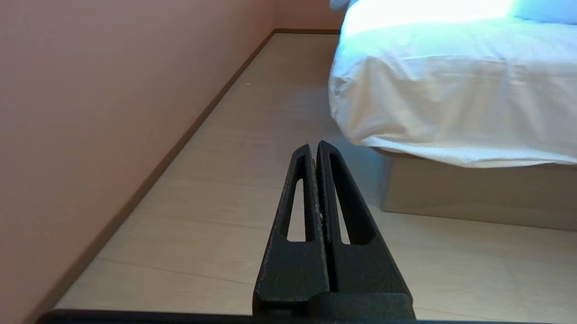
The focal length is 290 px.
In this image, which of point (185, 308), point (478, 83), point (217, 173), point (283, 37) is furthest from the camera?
point (283, 37)

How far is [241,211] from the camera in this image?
1034 mm

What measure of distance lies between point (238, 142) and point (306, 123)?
1.203 ft

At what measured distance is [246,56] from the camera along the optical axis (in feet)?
6.899

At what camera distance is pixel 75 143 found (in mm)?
805

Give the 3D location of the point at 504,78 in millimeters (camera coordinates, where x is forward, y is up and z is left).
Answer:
(638, 191, -469)

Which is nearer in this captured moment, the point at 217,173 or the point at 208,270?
the point at 208,270

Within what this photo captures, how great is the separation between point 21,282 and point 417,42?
110.0 centimetres

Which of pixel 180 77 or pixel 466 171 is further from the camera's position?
pixel 180 77

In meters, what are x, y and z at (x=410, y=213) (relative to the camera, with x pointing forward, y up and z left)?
(0.993, -0.165, -0.409)

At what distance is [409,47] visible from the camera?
68.4cm

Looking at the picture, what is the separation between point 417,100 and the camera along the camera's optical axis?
0.698m

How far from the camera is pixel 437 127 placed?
72.2cm

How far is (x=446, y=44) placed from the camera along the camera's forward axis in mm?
668

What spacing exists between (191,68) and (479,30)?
1.156 metres

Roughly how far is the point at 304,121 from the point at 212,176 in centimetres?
58.5

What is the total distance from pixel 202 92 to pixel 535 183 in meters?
1.405

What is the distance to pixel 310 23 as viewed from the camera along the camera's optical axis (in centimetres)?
283.9

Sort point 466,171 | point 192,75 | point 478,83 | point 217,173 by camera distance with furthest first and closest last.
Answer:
point 192,75 → point 217,173 → point 466,171 → point 478,83

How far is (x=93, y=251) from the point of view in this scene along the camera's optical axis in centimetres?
88.7

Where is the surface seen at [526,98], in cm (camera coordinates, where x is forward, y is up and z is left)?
(64.7, 14.8, -52.5)

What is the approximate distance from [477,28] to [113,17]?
103.3 centimetres

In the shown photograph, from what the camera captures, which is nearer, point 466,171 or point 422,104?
point 422,104
